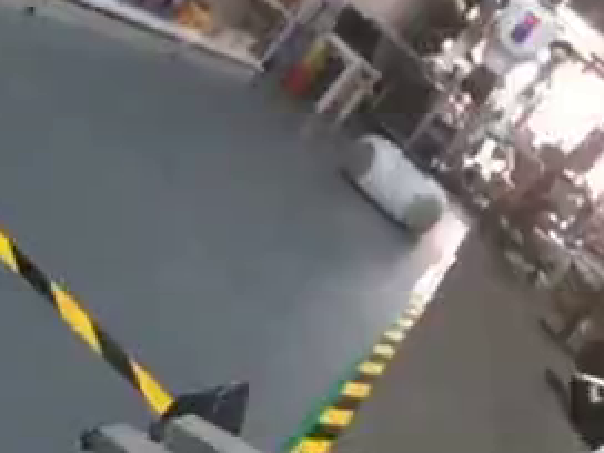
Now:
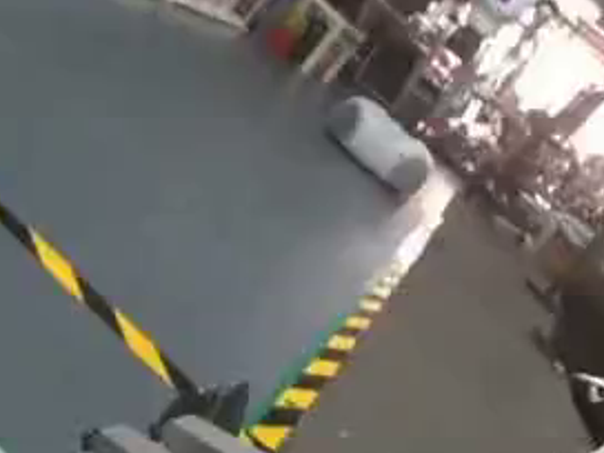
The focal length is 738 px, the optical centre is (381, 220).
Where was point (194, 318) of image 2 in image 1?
[209, 367]
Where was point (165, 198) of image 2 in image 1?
[182, 244]
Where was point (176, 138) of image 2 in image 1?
[193, 181]
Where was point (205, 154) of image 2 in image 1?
[221, 197]
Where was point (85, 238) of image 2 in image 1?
[100, 284]
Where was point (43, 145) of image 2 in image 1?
[64, 193]
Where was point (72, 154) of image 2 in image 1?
[91, 201]
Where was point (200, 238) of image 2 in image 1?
[216, 284]
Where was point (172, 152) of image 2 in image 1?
[189, 195]
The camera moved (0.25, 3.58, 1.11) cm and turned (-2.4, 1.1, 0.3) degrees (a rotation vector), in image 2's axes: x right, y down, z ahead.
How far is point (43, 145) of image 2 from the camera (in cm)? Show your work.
In image 1: (64, 193)
Lens distortion: small
Corrected for the turn = (64, 193) rotated by (2.4, -1.1, -0.3) degrees = (46, 163)
Disparity in y = 163 - 145 = 18 px
Pixels from centre = 163 - 220 = -57 px
Depth = (focal length × move down - pixels from centre × move ahead) / disparity = (738 × 3.58 - (-57) × 1.11) / 18 = (2642.04 - (-63.27)) / 18 = 2705.31 / 18 = 150.3 cm
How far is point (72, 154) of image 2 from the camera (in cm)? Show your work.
In image 1: (91, 201)
Lens distortion: small
Corrected for the turn = (91, 201) rotated by (2.4, -1.1, -0.3) degrees = (74, 171)
Disparity in y = 171 - 154 = 17 px
Pixels from centre = 171 - 220 = -49 px
Depth = (focal length × move down - pixels from centre × move ahead) / disparity = (738 × 3.58 - (-49) × 1.11) / 17 = (2642.04 - (-54.39)) / 17 = 2696.43 / 17 = 158.6 cm
